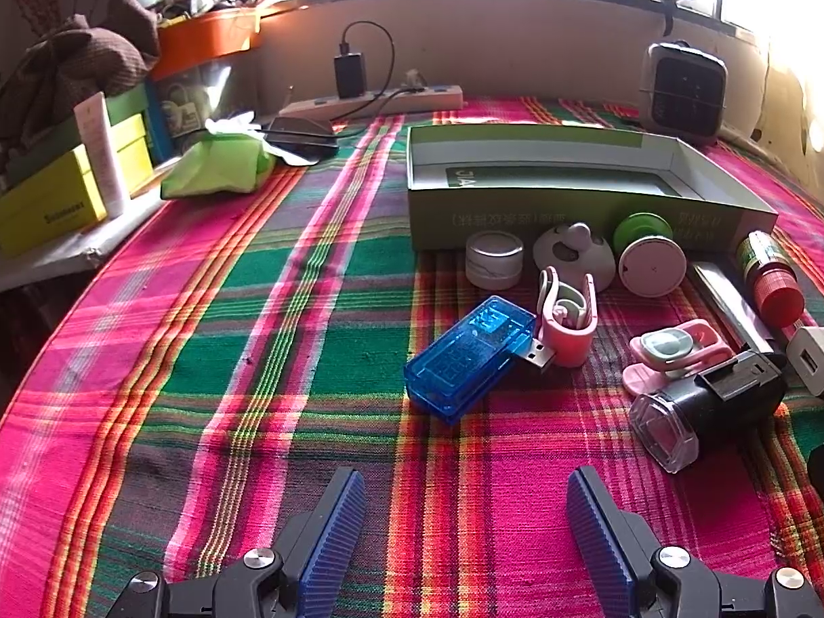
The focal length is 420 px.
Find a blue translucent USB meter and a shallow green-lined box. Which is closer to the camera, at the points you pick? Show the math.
Blue translucent USB meter: at (459, 367), depth ≈ 14.1 cm
Shallow green-lined box: at (599, 174), depth ≈ 30.1 cm
Comparison: 14.1 < 30.1
Closer to the camera: blue translucent USB meter
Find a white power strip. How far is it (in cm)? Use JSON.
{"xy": [440, 98], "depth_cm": 46.8}
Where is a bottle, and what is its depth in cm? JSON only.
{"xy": [768, 275], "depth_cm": 17.0}
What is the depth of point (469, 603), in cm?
9.9
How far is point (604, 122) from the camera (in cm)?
47.1
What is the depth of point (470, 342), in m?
0.148
